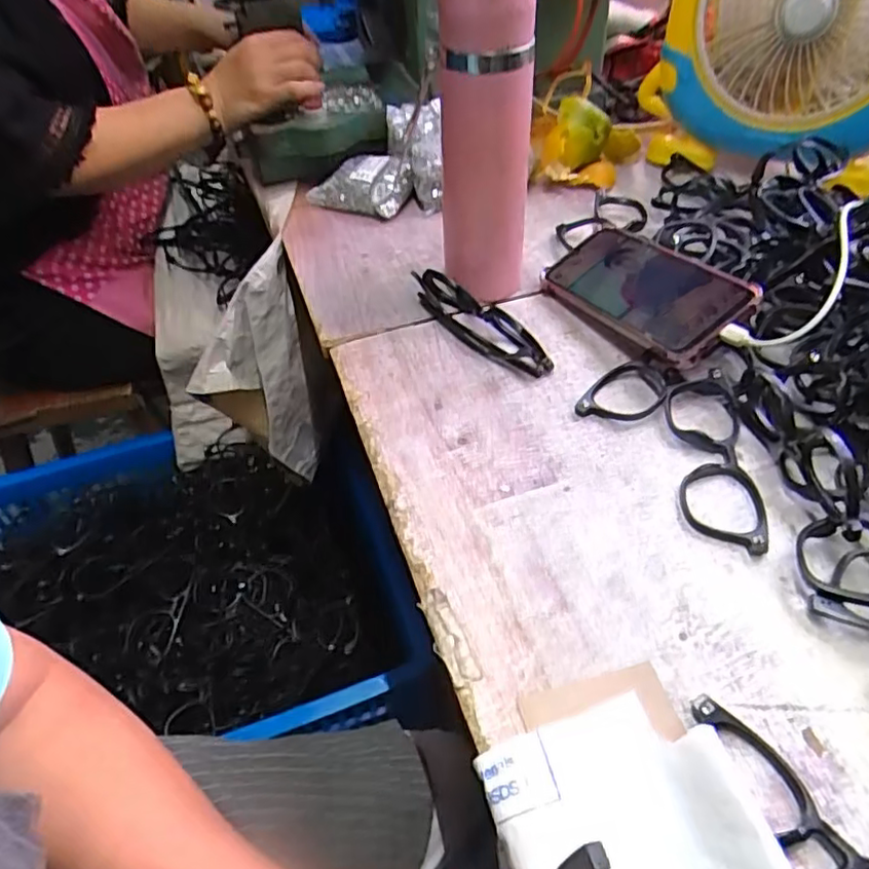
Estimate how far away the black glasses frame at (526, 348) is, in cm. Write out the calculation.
Opposite edges: (416, 281), (553, 364)
True span parallel to the image plane ≈ 12.4 cm
Span in pixels = √((553 - 416)² + (364 - 281)²) = 160 px
Focal length ≈ 660 px
Distance from the camera = focal length × true span / span in pixels = 660 × 12.4 / 160 = 51.1 cm
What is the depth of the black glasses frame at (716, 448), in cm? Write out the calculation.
Opposite edges: (709, 371), (761, 556)
True span parallel to the image plane ≈ 12.1 cm
Span in pixels = √((761 - 709)² + (556 - 371)²) = 192 px
Distance from the camera = focal length × true span / span in pixels = 660 × 12.1 / 192 = 41.6 cm
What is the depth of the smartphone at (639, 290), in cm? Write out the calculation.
Opposite edges: (549, 267), (718, 341)
True span parallel to the image plane ≈ 14.0 cm
Span in pixels = √((718 - 549)² + (341 - 267)²) = 184 px
Distance from the camera = focal length × true span / span in pixels = 660 × 14.0 / 184 = 50.2 cm
